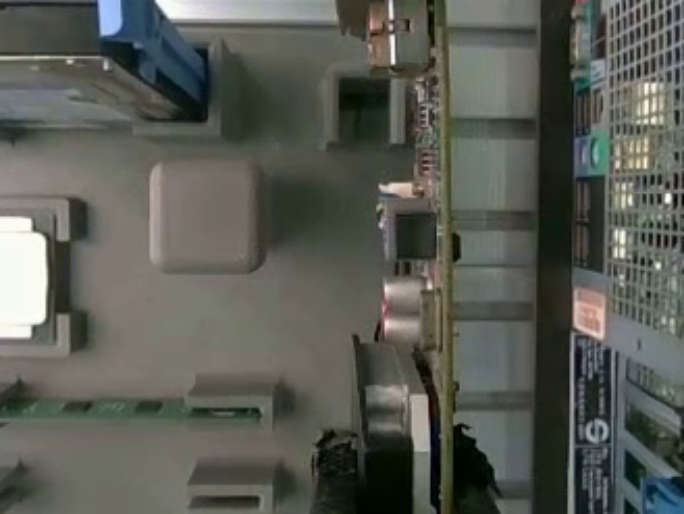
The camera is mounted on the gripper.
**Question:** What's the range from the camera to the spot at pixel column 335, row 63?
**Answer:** approximately 34.7 cm

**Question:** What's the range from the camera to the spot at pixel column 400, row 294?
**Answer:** approximately 15.5 cm

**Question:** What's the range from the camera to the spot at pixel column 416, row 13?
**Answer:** approximately 14.0 cm

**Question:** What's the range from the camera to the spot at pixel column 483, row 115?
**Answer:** approximately 35.3 cm

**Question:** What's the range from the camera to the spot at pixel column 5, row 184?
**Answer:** approximately 34.6 cm

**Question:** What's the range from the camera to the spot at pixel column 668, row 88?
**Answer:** approximately 24.3 cm

